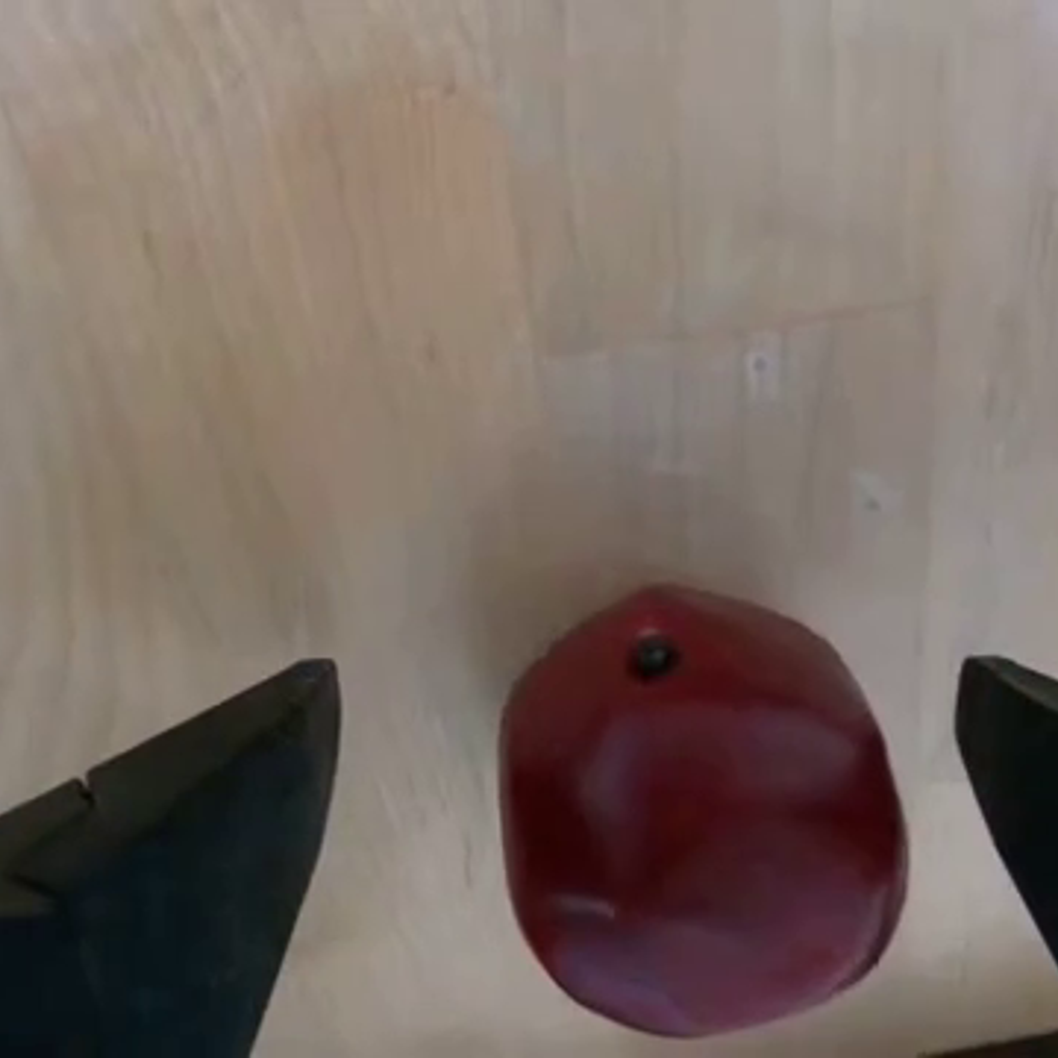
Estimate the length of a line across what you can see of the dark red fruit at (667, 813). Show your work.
Actual size ≈ 4.3 cm
Endpoints: (503, 846), (890, 769)
Size in pixels = √((890 − 503)² + (846 − 769)²) = 395 px
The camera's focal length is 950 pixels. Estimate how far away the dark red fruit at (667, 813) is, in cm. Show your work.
Distance from the camera = focal length × actual size / size in pixels = 950 × 4.3 / 395 = 10.3 cm
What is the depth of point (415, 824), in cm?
13.7
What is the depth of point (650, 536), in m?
0.122
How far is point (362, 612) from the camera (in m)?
0.121
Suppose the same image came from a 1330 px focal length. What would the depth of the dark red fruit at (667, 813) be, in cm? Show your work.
Distance from the camera = focal length × actual size / size in pixels = 1330 × 4.3 / 395 = 14.5 cm
